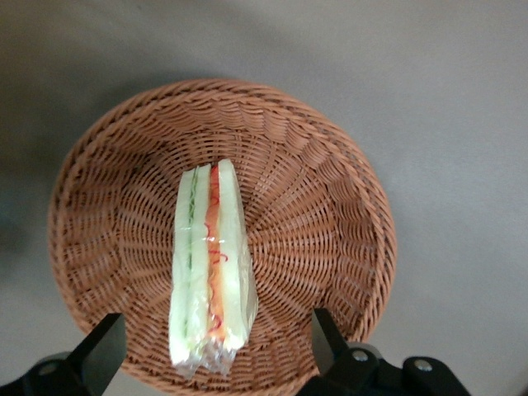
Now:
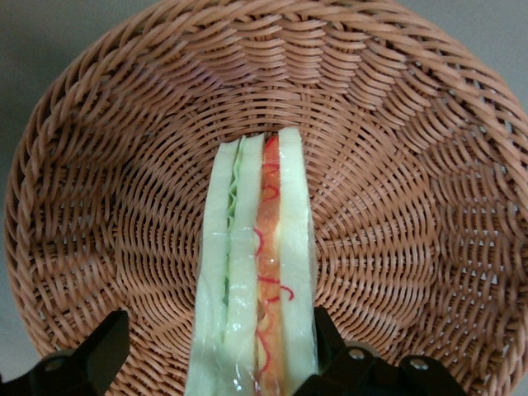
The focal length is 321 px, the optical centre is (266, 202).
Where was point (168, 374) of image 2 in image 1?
[162, 333]
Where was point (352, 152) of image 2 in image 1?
[271, 170]
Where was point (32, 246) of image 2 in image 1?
[66, 245]
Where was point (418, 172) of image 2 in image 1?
[317, 181]
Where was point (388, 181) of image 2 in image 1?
[297, 189]
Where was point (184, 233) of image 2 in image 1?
[165, 232]
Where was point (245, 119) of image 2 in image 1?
[199, 154]
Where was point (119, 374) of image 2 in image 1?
[127, 332]
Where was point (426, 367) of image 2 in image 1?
on the gripper
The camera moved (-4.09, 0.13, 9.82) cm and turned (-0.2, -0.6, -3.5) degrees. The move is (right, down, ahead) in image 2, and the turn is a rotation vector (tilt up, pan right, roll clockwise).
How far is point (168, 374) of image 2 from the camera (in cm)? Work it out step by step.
Same point in image 1: (162, 333)
Lens distortion: small
Without the rotation = (162, 333) rotated by (0.2, 0.6, 3.5) degrees = (158, 325)
Parallax in y = 325 − 374 = -49 px
Pixels from centre = 325 − 202 = 123 px
Depth = (focal length × move down − pixels from centre × move ahead) ÷ parallax = (321 × 0.13 − 123 × 9.82) ÷ (-49) = (41.73 − 1207.86) ÷ (-49) = -1166.13 ÷ (-49) = 23.8 cm
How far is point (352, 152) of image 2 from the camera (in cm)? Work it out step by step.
Same point in image 1: (271, 170)
Lens distortion: small
Without the rotation = (271, 170) rotated by (0.2, 0.6, 3.5) degrees = (276, 169)
Parallax in x = 276 − 352 = -76 px
Pixels from centre = 276 − 266 = 10 px
Depth = (focal length × move right − pixels from centre × move ahead) ÷ parallax = (321 × (-4.09) − 10 × 9.82) ÷ (-76) = (-1312.89 − 98.2) ÷ (-76) = -1411.09 ÷ (-76) = 18.6 cm
